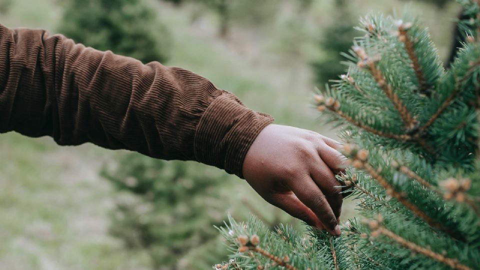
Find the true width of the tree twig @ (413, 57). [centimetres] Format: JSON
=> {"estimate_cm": 0.7}
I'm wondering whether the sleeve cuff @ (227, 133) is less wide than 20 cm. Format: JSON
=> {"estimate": true}
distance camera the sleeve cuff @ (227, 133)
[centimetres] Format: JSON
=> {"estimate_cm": 79.9}
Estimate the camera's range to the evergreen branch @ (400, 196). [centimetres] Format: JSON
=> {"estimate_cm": 59.4}
